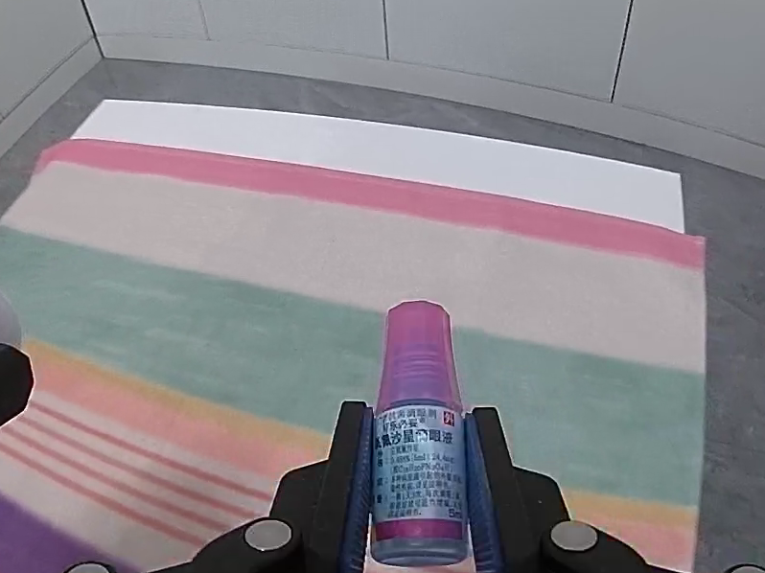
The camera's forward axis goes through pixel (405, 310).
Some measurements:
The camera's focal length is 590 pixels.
Query: Report x, y, z in centimetres for the small pink eye-drop bottle, relative to the camera, with axes x right, y down, z forward.
Result: (0.2, 3.3, 10.8)
